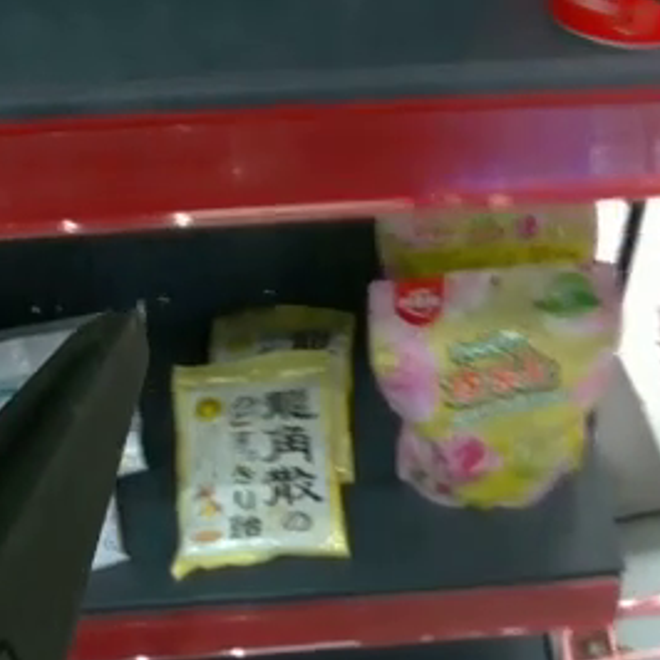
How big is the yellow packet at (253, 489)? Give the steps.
True size ~ 17.4 cm
Edge pixels: (243, 362), (260, 562)
Apparent size = sqrt((260 - 243)**2 + (562 - 362)**2) = 201 px
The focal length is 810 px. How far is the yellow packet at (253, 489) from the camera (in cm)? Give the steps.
Distance from the camera = focal length * true size / apparent size = 810 * 17.4 / 201 = 70.1 cm
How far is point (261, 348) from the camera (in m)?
0.743
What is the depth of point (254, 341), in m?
0.753
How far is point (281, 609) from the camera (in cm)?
63.9
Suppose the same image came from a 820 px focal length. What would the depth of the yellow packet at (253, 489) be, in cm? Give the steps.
Distance from the camera = focal length * true size / apparent size = 820 * 17.4 / 201 = 71.0 cm
